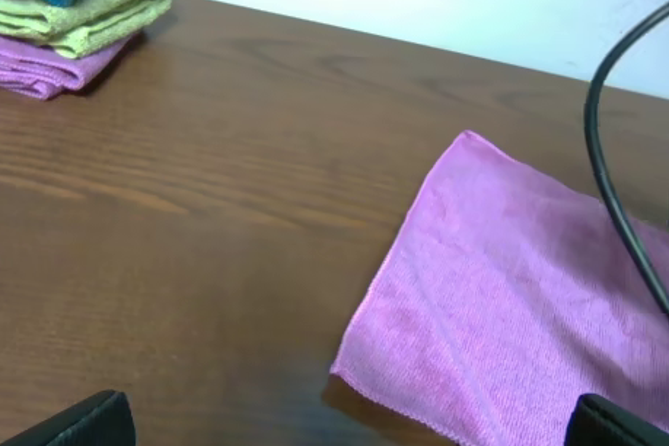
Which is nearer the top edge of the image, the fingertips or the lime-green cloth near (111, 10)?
The lime-green cloth near (111, 10).
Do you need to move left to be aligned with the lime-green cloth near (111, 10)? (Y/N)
Y.
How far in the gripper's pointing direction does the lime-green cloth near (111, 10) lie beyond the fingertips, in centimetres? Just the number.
36.2
